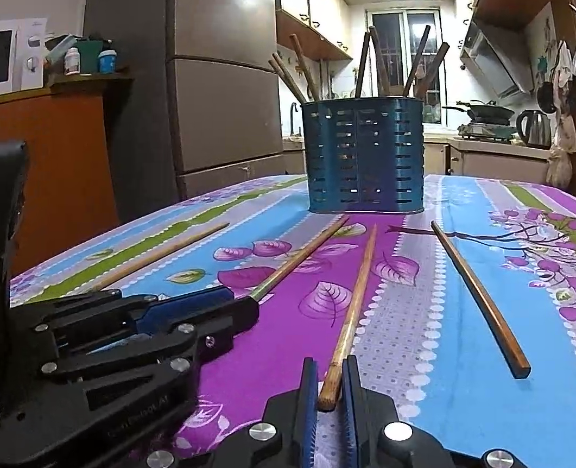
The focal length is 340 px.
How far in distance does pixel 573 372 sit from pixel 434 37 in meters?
3.813

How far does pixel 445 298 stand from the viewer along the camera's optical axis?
0.179 metres

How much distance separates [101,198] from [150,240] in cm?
69.7

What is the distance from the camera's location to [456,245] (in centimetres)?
26.3

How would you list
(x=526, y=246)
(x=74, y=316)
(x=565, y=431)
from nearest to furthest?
(x=565, y=431) < (x=74, y=316) < (x=526, y=246)

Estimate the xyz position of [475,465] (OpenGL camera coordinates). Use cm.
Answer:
(4.4, -5.4, -5.6)

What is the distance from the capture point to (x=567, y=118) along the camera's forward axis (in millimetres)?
1000

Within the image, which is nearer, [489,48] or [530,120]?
[530,120]

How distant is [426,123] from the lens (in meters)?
3.231

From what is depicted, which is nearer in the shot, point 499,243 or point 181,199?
point 499,243

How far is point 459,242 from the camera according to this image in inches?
10.57

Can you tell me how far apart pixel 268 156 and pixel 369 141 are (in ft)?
3.136

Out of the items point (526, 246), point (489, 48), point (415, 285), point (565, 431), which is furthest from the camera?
point (489, 48)

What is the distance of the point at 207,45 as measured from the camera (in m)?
0.922

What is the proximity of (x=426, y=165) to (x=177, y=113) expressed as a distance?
246.7 centimetres

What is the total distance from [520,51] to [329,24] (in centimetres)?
156.5

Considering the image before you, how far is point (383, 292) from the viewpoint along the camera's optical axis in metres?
0.197

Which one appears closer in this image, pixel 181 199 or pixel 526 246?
pixel 526 246

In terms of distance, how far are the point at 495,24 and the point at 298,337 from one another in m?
2.428

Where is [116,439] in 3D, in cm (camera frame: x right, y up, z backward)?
(-5.2, -5.6, -7.4)

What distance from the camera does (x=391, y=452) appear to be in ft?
0.219

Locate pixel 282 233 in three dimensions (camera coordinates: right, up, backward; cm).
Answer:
(-0.6, 0.1, -35.4)

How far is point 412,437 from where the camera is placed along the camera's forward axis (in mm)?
68
